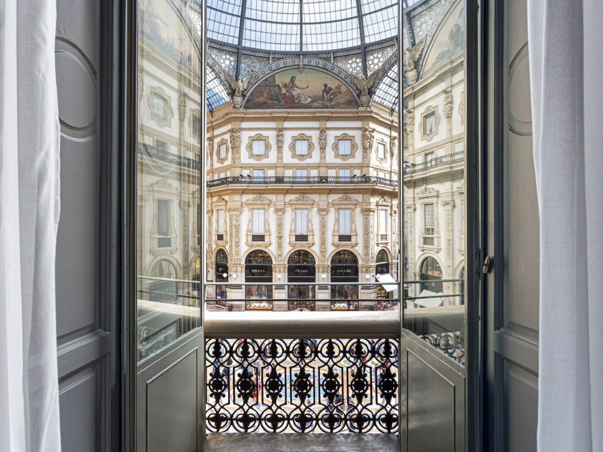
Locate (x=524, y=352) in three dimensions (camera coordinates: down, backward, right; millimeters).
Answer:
(361, -1018, 634)

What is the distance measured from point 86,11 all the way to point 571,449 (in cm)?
161

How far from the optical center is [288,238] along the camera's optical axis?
51.7 ft

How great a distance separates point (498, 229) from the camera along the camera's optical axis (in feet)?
3.75

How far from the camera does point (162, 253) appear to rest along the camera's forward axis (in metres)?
1.48

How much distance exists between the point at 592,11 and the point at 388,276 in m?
3.53

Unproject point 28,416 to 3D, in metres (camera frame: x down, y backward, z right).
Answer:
(0.37, -0.68, -0.53)

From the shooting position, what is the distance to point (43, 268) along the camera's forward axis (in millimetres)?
728

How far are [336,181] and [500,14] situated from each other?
1468 centimetres

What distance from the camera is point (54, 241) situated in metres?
0.76

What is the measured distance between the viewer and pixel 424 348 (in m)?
1.59

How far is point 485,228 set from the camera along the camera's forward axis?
3.94ft

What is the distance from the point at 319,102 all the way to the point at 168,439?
1554cm

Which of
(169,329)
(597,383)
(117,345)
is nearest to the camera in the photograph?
(597,383)

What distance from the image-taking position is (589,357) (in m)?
0.62

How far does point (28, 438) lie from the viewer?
0.70 meters

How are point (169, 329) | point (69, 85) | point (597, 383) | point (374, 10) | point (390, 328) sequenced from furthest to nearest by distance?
point (374, 10), point (390, 328), point (169, 329), point (69, 85), point (597, 383)

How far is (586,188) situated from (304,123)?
626 inches

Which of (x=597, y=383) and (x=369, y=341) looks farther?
(x=369, y=341)

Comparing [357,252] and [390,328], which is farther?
[357,252]

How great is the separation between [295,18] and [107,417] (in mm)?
15862

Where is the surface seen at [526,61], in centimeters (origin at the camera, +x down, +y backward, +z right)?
(-47, -102, 64)
